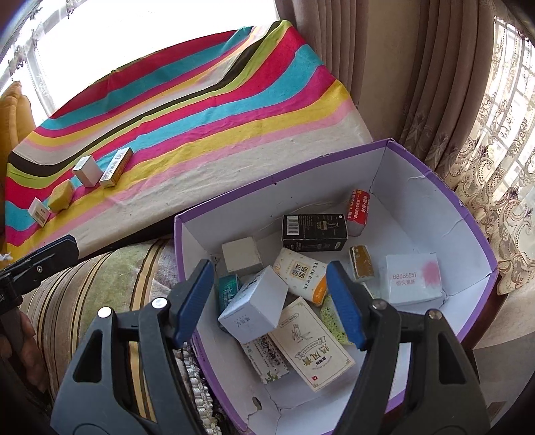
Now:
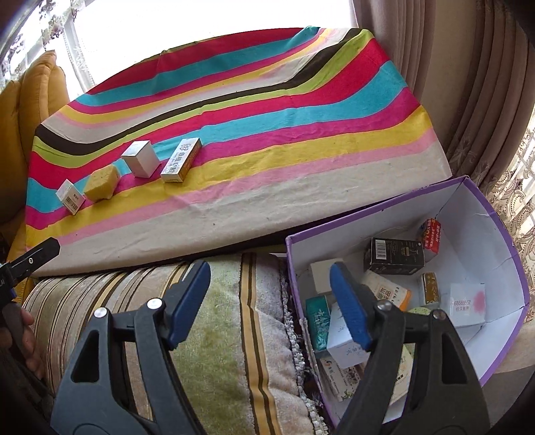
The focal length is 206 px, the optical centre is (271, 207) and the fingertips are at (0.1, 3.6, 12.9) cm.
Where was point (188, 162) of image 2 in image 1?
[119, 168]
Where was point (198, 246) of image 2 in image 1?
[120, 233]
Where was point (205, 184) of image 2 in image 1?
[130, 184]
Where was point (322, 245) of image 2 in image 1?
[223, 226]
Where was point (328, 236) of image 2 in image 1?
[222, 216]
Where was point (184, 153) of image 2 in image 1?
[117, 162]
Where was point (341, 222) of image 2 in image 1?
[226, 199]
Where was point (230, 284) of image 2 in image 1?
[137, 260]
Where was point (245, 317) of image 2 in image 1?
[139, 283]
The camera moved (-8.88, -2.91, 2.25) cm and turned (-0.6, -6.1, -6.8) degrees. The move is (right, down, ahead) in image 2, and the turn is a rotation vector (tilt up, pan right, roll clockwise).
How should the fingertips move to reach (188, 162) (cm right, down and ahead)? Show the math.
In image 1: (119, 168)
Lens distortion: too large to triangulate
Depth by eye ≈ 25.4 cm
Right of the camera ≈ -11.0 cm
Down from the camera ≈ -6.0 cm
From the fingertips = (right, down, depth) - fingertips = (-11.0, -6.0, 25.4) - (0.1, 3.6, 12.9) = (-11.1, -9.6, 12.5) cm
Between the fingers? no
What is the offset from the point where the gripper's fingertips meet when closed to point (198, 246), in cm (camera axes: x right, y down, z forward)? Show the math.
In image 1: (120, 233)
Lens distortion: too large to triangulate
Depth by eye ≈ 19.1 cm
Right of the camera ≈ -7.1 cm
Down from the camera ≈ 3.8 cm
From the fingertips = (right, down, depth) - fingertips = (-7.1, 3.8, 19.1) - (0.1, 3.6, 12.9) = (-7.2, 0.2, 6.2) cm
Between the fingers? no
